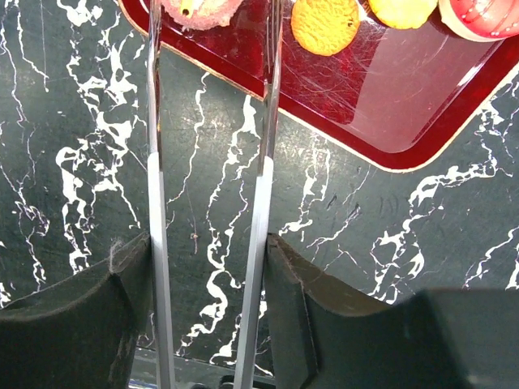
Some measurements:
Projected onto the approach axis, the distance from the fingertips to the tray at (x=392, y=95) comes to 13 centimetres.
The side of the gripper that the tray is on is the right.
